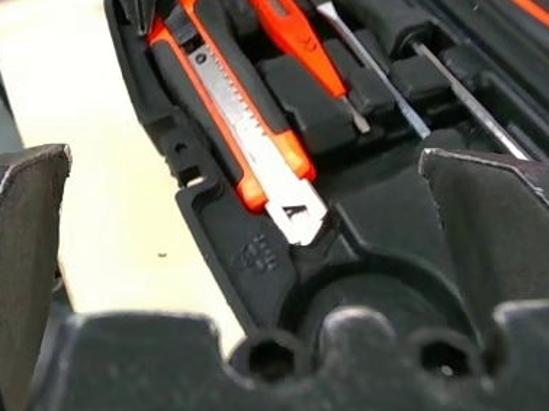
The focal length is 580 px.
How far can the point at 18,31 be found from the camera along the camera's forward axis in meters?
0.293

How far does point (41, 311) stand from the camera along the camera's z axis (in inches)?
3.18

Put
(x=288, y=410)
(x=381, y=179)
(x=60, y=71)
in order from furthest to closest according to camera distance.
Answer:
(x=60, y=71)
(x=381, y=179)
(x=288, y=410)

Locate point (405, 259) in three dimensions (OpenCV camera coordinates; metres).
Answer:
(0.042, 0.017, 0.197)

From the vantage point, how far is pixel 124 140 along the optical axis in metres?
0.249

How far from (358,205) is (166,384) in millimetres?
167

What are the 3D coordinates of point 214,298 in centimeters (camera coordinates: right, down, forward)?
(-2.2, 3.3, 21.1)

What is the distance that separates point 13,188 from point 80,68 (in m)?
0.222

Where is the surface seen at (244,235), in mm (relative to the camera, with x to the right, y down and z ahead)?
(-10, 10, 201)

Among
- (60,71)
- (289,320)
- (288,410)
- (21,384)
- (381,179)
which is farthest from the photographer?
(60,71)

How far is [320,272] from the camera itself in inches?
7.83

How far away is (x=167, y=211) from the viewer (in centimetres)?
23.1

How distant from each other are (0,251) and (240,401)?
37mm

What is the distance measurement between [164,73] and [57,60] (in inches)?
2.95

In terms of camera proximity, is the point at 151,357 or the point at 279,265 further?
the point at 279,265

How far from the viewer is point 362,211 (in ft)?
0.680

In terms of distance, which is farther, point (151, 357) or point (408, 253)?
point (408, 253)

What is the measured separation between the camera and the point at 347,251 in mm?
203

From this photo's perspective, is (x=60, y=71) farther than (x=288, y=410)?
Yes

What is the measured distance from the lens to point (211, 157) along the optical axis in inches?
8.46

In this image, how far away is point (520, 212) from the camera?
79mm

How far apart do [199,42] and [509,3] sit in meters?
0.134

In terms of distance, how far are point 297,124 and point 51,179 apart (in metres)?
0.146
